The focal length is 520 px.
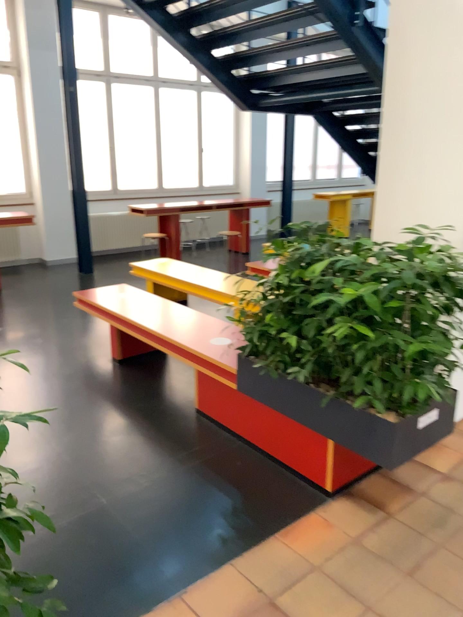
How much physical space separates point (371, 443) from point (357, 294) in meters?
0.64

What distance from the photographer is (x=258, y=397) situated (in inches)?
109

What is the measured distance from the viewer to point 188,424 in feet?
10.4

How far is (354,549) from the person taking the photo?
214 centimetres

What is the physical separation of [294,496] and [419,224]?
4.60 feet

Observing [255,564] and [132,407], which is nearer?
[255,564]

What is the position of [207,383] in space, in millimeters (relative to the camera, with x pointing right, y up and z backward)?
(-139, -490, -3104)

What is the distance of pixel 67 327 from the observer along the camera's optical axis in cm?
488

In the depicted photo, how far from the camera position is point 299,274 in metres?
2.42

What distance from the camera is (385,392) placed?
6.95 ft

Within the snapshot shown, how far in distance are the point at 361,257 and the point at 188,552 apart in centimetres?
145

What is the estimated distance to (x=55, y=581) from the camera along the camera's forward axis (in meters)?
1.96

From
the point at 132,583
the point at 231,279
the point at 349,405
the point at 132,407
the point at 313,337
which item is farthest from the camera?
the point at 231,279

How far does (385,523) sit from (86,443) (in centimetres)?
164

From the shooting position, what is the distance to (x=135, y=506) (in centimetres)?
241

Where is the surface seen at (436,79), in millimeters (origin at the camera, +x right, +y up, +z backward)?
(1086, 1172, -2727)

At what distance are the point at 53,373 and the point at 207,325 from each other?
1261mm

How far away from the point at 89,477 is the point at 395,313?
171 centimetres

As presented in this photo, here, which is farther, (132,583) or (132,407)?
(132,407)

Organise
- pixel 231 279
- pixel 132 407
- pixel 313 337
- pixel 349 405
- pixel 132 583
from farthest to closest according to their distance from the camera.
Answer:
pixel 231 279, pixel 132 407, pixel 313 337, pixel 349 405, pixel 132 583

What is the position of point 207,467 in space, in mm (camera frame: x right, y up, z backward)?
(-122, -876, -2729)

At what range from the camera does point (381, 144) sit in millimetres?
3029
